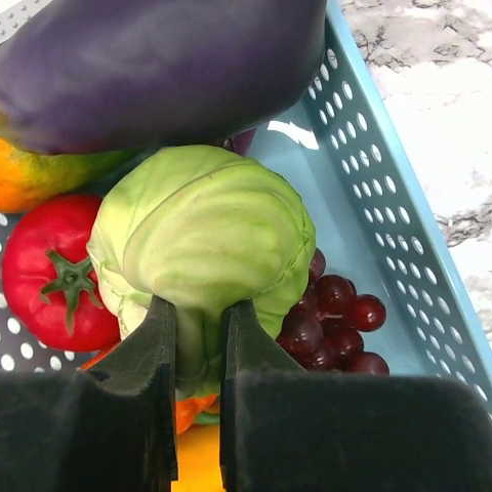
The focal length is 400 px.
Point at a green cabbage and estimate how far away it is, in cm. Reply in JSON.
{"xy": [202, 241], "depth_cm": 11.9}
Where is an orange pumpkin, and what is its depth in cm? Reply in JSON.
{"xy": [10, 174], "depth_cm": 19.1}
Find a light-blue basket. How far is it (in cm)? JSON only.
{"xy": [380, 196], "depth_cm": 19.1}
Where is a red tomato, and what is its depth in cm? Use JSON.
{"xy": [52, 272], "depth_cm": 19.2}
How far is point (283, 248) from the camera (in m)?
0.128
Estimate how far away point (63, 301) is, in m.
0.190
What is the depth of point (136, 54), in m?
0.129
